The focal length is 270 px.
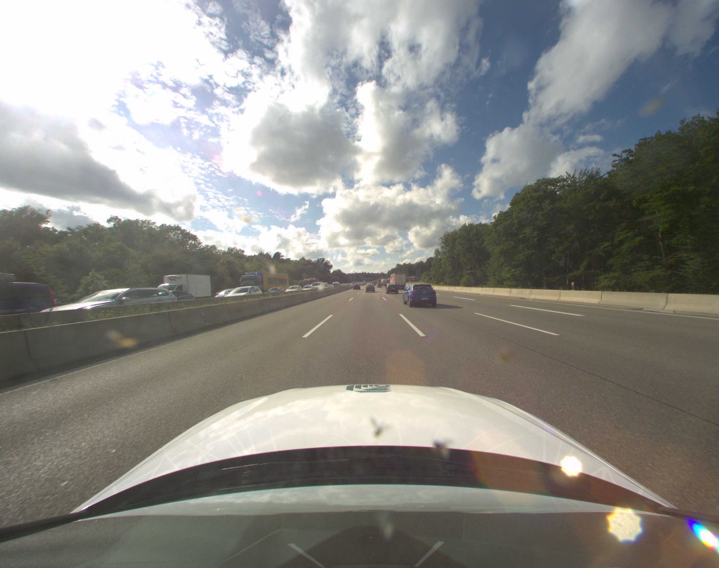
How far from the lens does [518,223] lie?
52490 mm

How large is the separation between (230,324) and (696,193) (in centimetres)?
5030

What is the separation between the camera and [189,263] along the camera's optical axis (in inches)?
2103

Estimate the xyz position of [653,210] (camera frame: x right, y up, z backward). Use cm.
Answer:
(3630, 893, -3376)

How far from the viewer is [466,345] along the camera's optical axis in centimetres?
647

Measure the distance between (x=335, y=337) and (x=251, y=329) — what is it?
3756 millimetres

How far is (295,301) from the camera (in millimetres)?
22699

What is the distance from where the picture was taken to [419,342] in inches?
275

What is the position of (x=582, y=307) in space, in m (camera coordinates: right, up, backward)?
(11.90, -1.38, -14.72)

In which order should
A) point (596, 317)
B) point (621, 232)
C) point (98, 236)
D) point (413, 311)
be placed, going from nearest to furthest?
1. point (596, 317)
2. point (413, 311)
3. point (621, 232)
4. point (98, 236)

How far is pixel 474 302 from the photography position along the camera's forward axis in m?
20.4

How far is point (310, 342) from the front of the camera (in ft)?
23.3

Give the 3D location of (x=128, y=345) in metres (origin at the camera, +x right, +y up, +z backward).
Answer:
(-6.02, -1.59, -6.85)

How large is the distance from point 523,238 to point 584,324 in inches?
1959

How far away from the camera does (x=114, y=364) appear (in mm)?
5398

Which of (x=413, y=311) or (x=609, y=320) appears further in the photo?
(x=413, y=311)

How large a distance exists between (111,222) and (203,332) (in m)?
91.2

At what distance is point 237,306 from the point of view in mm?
12945

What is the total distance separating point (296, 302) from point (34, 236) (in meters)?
83.7

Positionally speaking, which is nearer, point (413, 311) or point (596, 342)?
point (596, 342)

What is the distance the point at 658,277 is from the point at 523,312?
37.4m

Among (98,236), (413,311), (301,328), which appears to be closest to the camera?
(301,328)

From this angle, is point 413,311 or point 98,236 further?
point 98,236
